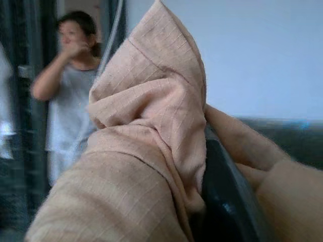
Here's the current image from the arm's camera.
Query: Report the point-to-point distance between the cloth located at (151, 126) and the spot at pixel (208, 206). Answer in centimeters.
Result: 3.0
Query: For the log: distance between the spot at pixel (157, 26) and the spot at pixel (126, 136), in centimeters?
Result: 4.3
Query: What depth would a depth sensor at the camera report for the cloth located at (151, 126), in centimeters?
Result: 6.9
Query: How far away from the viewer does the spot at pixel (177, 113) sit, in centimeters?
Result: 6.6
